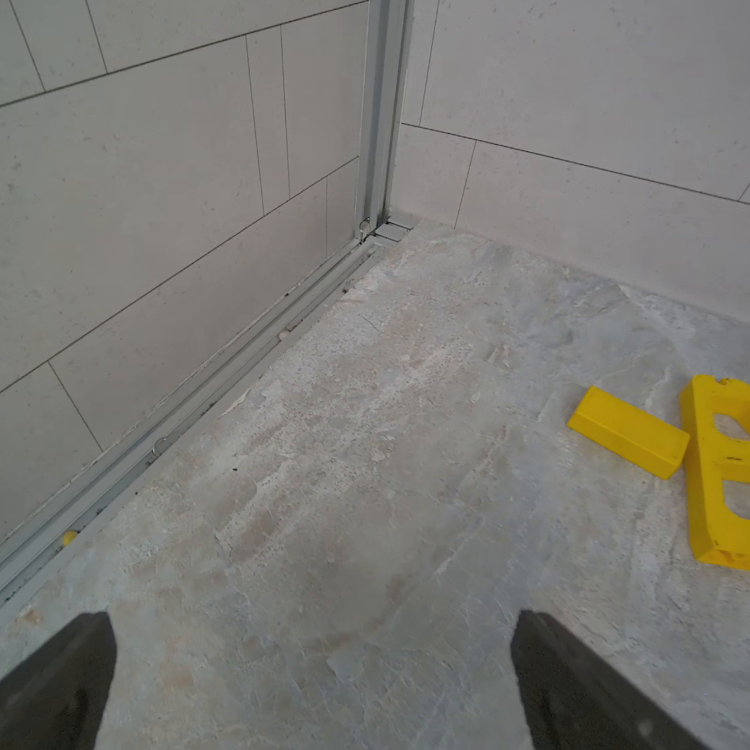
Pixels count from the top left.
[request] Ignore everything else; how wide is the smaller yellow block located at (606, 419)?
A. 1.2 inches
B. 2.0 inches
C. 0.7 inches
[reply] A
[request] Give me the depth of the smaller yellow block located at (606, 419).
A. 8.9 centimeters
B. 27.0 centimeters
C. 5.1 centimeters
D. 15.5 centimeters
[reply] B
